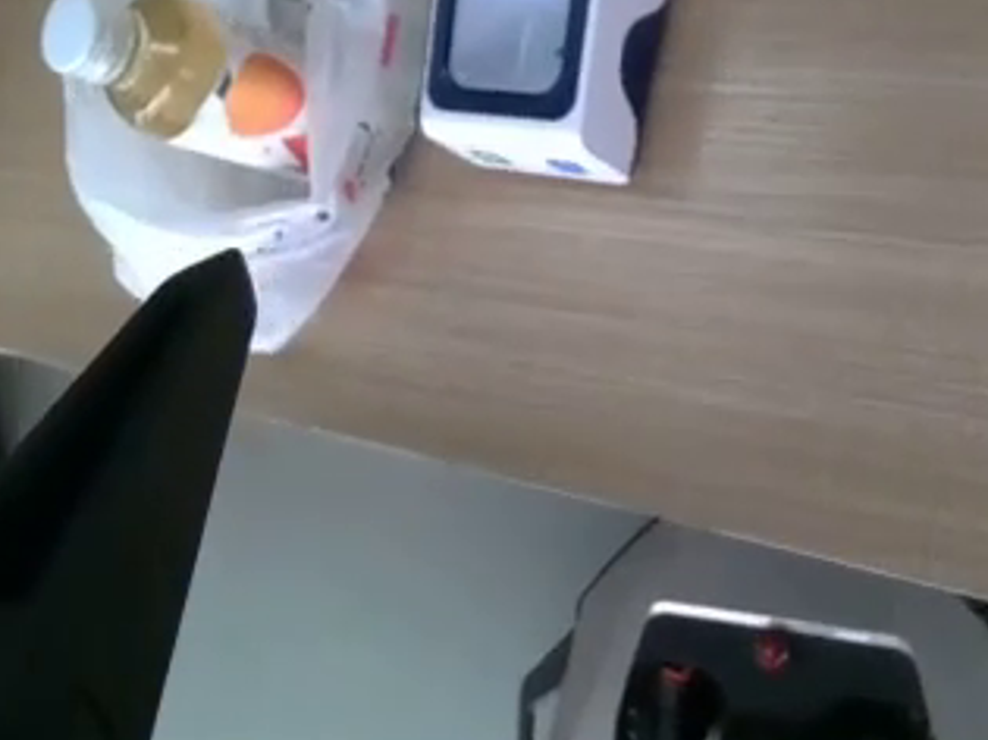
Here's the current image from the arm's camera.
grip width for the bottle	65 millimeters
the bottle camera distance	469 millimeters
